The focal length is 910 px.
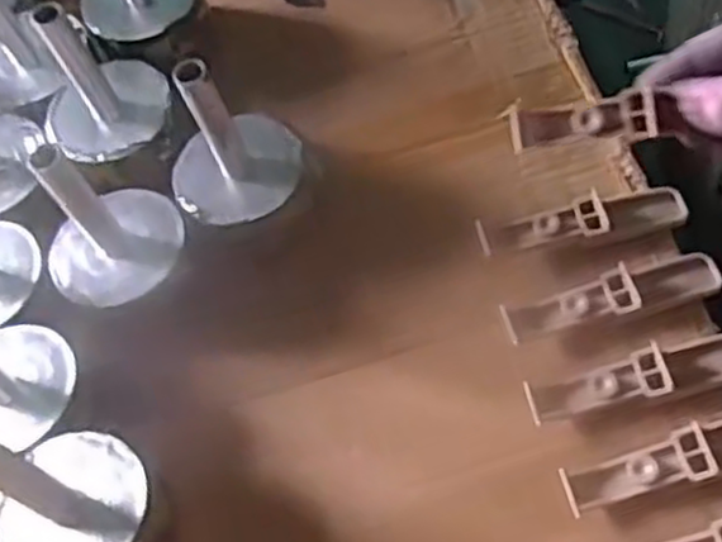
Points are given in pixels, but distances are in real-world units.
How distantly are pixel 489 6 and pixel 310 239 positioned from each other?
0.172 m

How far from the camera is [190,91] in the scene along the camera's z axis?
0.378m

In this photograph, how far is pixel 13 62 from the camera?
0.479 m

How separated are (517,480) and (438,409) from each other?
0.152ft

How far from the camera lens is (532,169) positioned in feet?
1.463

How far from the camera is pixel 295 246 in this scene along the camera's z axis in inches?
17.37

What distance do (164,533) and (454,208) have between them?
195 millimetres

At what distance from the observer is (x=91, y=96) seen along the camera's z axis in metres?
0.440

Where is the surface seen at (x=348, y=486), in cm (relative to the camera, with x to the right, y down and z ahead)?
(-0.5, 9.2, 38.5)

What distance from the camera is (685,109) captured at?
0.368m

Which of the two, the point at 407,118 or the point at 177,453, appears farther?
the point at 407,118

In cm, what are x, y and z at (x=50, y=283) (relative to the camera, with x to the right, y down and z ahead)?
(-13.6, 0.5, 40.9)

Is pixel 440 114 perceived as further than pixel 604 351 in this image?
Yes

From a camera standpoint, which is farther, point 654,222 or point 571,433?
point 654,222

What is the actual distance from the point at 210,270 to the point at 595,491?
0.664ft

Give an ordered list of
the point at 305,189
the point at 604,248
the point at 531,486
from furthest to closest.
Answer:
the point at 305,189 > the point at 604,248 > the point at 531,486

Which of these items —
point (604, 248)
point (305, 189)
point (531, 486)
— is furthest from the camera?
point (305, 189)

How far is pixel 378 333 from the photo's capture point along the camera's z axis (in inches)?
16.39

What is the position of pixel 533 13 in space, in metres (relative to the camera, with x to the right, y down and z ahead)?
(0.095, -0.142, 0.496)

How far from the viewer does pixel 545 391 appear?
1.249 feet

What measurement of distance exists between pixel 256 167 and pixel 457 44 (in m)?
0.137

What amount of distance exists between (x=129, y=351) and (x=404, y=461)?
0.429ft

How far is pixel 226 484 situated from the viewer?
1.270 feet
